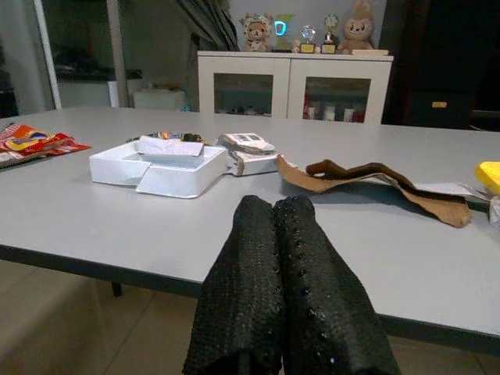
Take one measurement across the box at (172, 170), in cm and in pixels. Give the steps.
Physical size ≈ 16.5 cm
Opposite edges: (90, 165), (222, 173)
Size in pixels = sqrt((222 - 90)^2 + (173 - 165)^2) = 132 px
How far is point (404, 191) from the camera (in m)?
0.357
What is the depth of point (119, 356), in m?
0.941
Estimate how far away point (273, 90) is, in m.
1.244
